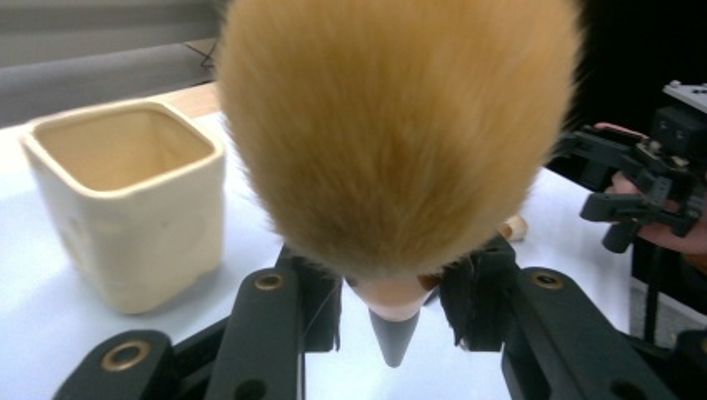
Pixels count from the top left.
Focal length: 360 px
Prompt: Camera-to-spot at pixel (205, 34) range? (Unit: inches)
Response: 64.0 inches

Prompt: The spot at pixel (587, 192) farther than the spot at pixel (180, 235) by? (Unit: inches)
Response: 12.2 inches

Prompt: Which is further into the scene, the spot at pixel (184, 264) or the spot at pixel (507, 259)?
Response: The spot at pixel (184, 264)

